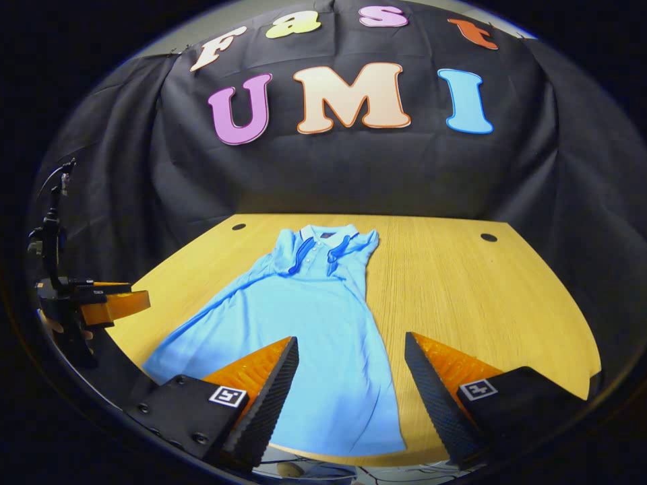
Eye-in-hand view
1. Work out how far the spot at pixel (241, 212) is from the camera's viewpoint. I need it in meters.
0.867 m or so.
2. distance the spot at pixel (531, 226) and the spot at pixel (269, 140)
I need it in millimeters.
It's about 1070 mm.
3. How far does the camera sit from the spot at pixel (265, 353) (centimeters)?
About 11.4 cm from the camera.
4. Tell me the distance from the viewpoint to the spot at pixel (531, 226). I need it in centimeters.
55.3 cm.
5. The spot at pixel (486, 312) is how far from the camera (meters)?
Its depth is about 0.280 m.
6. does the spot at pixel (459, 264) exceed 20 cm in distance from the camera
yes
